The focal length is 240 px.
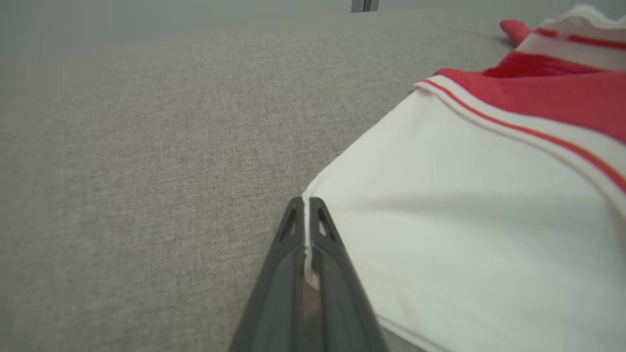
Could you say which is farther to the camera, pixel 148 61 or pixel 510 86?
pixel 148 61

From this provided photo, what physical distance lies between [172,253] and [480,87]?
17.5 cm

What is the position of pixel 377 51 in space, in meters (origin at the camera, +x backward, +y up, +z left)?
(-0.173, 0.099, -0.047)

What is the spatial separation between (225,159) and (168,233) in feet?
0.131

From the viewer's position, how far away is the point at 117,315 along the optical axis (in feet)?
0.249

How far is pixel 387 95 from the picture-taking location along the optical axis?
14.0 centimetres

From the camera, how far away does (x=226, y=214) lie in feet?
0.313

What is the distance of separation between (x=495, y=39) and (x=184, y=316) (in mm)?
283

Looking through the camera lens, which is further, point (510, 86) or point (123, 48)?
point (123, 48)

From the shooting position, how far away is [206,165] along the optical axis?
4.31 inches

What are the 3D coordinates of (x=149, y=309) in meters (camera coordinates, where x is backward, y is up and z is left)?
(-0.077, -0.041, 0.054)

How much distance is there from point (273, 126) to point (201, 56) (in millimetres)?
98

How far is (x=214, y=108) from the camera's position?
0.133 m

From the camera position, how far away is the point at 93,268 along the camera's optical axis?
8.4 cm

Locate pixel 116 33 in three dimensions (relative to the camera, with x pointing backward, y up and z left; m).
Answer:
(-0.407, 0.277, 0.355)

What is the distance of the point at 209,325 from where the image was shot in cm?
7.5

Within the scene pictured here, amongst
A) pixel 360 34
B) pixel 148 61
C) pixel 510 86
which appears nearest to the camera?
pixel 510 86

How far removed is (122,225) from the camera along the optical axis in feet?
0.306

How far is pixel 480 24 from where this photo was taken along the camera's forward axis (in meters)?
0.211

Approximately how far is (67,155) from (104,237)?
0.061m

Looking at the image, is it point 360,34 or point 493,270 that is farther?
point 360,34

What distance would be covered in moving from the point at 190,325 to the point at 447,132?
0.448ft

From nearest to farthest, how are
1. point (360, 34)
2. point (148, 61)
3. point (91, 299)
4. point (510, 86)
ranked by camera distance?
point (91, 299) < point (510, 86) < point (148, 61) < point (360, 34)
